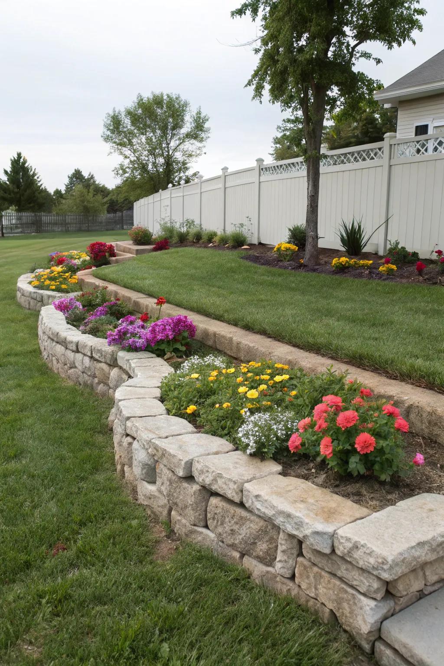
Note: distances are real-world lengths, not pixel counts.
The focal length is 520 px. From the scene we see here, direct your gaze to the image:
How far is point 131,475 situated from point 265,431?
1.02 m

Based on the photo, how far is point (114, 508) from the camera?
292cm

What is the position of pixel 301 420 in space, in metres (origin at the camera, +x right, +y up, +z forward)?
(0.40, -0.44, 2.61)

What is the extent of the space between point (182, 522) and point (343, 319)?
2.68m

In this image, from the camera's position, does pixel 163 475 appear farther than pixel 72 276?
No

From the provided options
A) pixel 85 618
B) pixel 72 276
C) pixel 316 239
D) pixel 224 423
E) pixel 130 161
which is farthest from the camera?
pixel 130 161

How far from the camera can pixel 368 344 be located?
12.3 ft

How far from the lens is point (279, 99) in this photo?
7840 mm

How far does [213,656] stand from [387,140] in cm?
756

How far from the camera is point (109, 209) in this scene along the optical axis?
60.7 metres

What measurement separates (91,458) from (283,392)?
1.39 metres

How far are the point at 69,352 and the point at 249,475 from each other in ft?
11.1

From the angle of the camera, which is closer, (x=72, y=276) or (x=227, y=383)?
(x=227, y=383)

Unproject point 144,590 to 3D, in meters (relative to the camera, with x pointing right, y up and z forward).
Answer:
(-0.33, -1.10, 2.22)

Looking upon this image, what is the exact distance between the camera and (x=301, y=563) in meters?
2.07

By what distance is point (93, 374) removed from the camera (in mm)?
4930

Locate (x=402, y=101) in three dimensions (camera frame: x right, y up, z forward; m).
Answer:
(4.49, 5.78, 12.89)

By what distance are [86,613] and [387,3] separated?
7.94 meters

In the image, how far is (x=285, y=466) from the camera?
2625 millimetres

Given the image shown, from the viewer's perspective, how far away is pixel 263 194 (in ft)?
35.1

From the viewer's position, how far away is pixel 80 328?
5.88 meters

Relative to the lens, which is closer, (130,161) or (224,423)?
(224,423)

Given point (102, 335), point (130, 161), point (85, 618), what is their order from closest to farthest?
1. point (85, 618)
2. point (102, 335)
3. point (130, 161)
